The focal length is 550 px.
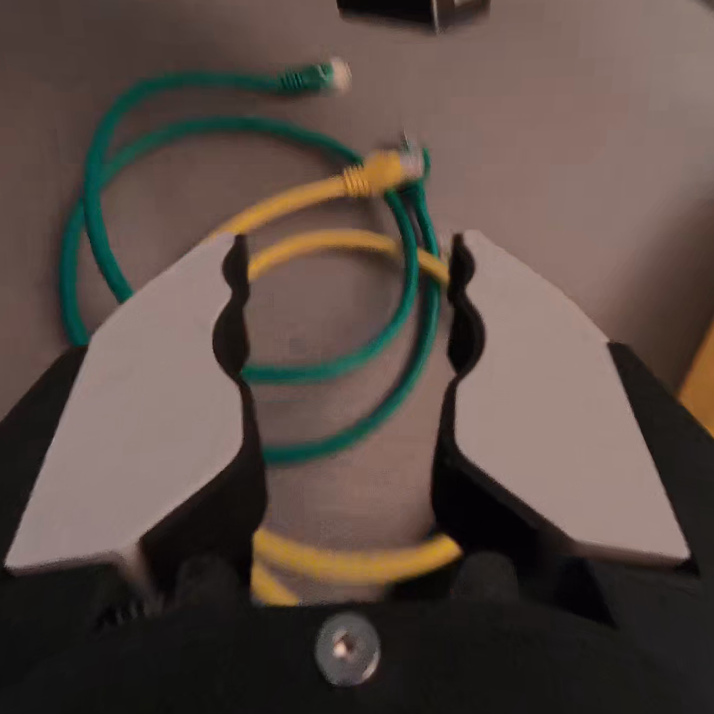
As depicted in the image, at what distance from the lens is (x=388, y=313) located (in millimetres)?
249

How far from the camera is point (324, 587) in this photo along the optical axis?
21.4cm

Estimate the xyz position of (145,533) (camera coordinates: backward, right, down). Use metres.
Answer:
(-0.068, -0.025, 0.020)

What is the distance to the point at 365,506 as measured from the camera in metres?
0.23

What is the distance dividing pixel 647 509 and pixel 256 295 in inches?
7.48

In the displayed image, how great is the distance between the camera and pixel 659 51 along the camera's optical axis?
35.2cm

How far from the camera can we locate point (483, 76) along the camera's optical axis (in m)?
0.31

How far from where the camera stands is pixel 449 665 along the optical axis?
54 mm

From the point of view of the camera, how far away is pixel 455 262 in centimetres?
12.2

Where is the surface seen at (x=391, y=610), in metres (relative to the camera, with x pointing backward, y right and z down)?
(-0.058, 0.003, 0.024)

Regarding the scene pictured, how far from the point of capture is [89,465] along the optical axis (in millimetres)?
75

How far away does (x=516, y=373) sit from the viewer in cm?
8.8

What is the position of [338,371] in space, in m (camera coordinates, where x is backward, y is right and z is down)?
(-0.207, -0.006, 0.003)
